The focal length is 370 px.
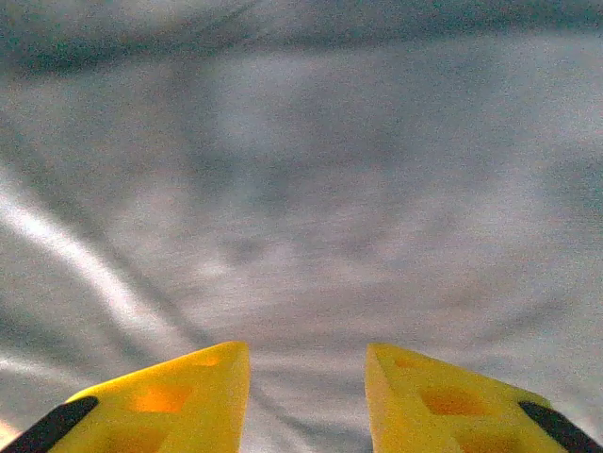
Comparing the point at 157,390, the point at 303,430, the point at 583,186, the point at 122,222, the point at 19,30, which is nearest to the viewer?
the point at 157,390

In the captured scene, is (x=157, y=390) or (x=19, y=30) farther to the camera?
(x=19, y=30)

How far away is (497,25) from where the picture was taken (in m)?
0.109

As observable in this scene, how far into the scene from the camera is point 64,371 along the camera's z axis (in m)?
0.142

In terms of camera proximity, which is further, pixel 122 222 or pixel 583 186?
pixel 583 186

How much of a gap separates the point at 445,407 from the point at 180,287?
0.096 metres

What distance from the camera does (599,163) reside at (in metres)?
0.140

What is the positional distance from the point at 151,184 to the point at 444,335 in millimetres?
142

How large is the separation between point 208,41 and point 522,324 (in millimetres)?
181

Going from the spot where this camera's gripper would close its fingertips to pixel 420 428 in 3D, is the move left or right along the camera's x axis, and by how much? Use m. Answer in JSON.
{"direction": "right", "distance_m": 0.017}

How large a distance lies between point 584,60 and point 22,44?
16.7 centimetres

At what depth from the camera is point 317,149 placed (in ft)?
0.388

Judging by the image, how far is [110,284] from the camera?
0.421 ft

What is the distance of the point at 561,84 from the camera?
0.400 feet

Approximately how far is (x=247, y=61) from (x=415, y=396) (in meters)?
0.093

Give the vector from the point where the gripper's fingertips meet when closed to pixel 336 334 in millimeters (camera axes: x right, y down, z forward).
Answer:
(14, 12, 65)

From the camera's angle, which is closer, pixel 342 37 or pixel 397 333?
pixel 342 37

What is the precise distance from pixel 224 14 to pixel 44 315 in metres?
0.118

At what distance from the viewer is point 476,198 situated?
137 millimetres

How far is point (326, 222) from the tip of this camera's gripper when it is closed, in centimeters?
5.3

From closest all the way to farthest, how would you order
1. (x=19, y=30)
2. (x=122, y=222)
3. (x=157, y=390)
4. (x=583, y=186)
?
(x=157, y=390) < (x=19, y=30) < (x=122, y=222) < (x=583, y=186)

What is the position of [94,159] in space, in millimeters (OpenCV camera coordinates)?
(-62, -20, 108)

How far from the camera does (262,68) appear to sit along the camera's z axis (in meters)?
0.104

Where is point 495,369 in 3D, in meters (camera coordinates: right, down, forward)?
(0.100, 0.074, 0.188)

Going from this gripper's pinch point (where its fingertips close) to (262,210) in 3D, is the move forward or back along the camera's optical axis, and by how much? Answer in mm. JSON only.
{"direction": "forward", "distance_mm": 32}

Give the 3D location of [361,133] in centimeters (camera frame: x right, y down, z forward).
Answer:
(1.9, -3.0, 11.8)

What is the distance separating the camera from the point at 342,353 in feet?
0.537
